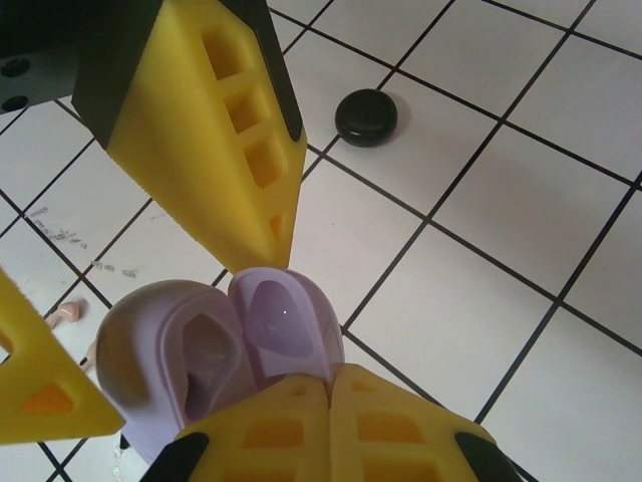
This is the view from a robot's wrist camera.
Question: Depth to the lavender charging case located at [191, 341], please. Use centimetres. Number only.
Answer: 7.7

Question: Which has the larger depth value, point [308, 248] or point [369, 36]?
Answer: point [369, 36]

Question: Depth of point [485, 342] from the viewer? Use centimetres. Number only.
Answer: 25.5

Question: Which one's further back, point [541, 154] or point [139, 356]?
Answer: point [541, 154]

